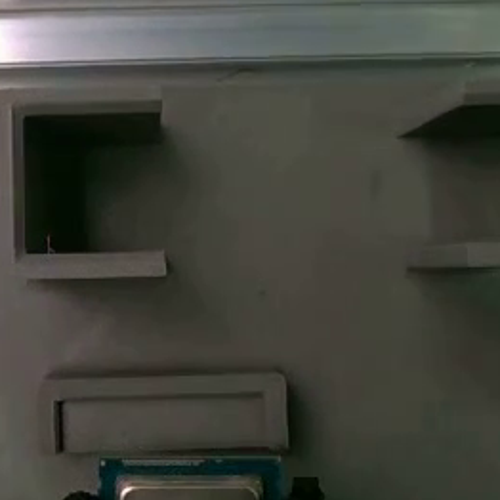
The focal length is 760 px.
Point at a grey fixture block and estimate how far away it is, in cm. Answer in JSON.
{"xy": [144, 413], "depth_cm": 18.0}
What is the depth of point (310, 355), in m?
0.190
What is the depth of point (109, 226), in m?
0.192
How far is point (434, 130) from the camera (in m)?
0.184
